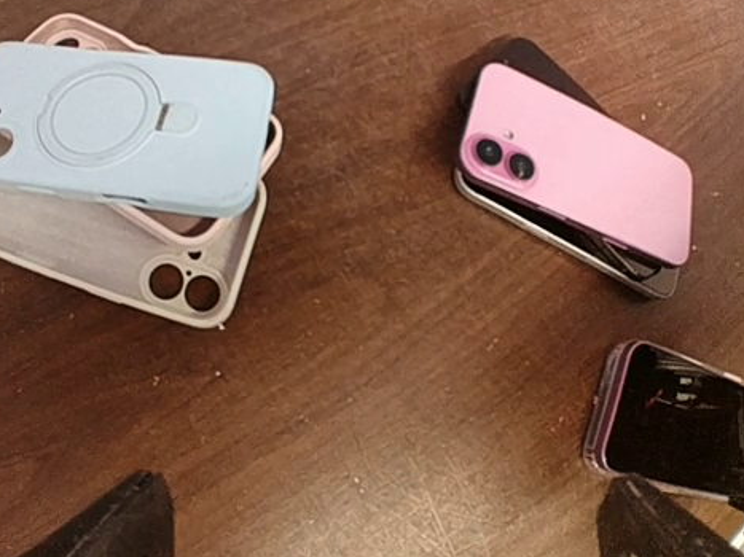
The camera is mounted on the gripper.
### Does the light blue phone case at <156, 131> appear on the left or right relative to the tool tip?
left

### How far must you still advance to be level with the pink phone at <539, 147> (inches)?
7.5

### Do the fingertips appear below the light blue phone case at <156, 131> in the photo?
yes

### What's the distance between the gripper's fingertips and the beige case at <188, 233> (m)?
0.172

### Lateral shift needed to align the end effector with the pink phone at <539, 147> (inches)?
right: 3.0

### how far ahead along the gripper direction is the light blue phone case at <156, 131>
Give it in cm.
14.1

